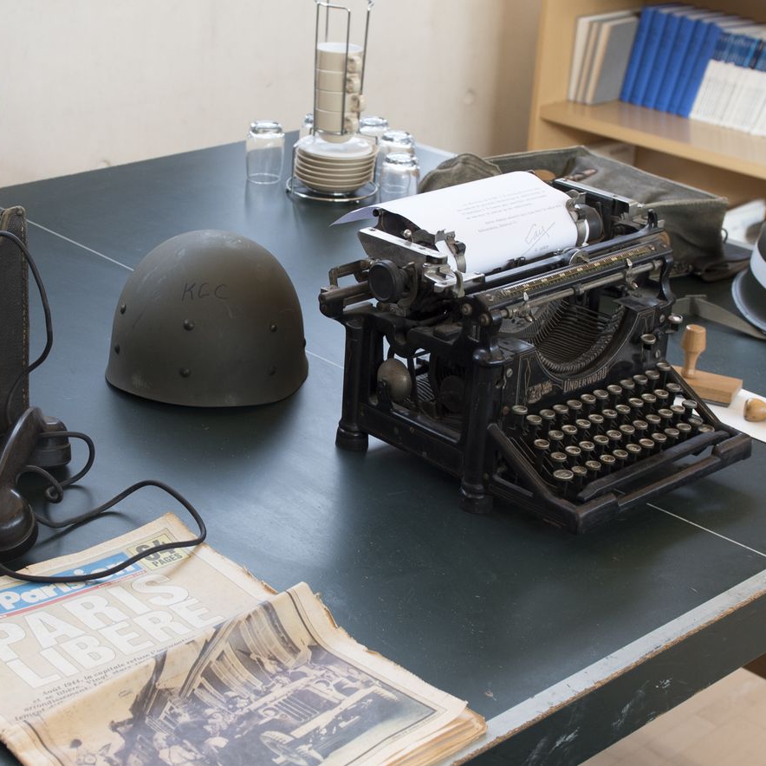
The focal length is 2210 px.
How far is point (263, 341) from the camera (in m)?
2.401
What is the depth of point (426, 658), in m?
2.011
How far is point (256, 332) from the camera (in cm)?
239.2
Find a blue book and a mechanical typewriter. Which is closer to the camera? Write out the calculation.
Blue book: pixel (679, 57), depth ≈ 454.1 cm
Mechanical typewriter: pixel (529, 366), depth ≈ 222.2 cm
Compare the depths: 222.2 < 454.1
Answer: mechanical typewriter
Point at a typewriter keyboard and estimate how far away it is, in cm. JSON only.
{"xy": [611, 431], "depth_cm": 226.3}
